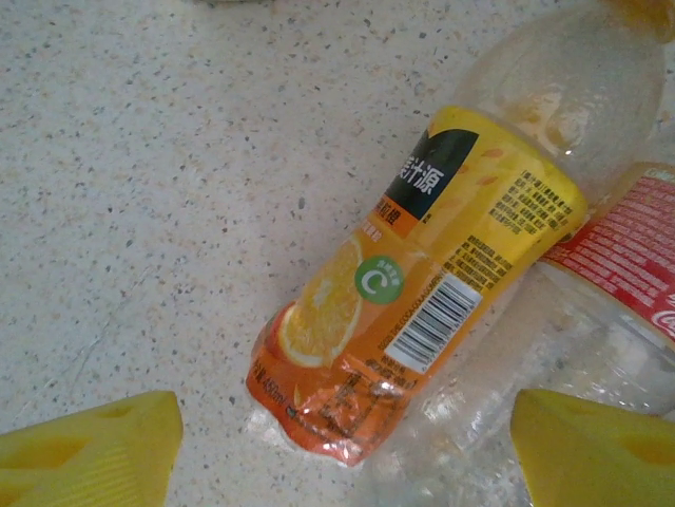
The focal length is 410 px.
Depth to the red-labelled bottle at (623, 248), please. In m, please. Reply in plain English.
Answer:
0.125 m, roughly.
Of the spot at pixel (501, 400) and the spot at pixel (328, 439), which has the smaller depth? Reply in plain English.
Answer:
Pretty sure it's the spot at pixel (328, 439).
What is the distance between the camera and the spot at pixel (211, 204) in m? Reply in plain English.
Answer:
The camera is 0.204 m from the spot at pixel (211, 204).
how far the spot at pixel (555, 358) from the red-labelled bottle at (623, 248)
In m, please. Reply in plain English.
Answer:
I get 0.041 m.
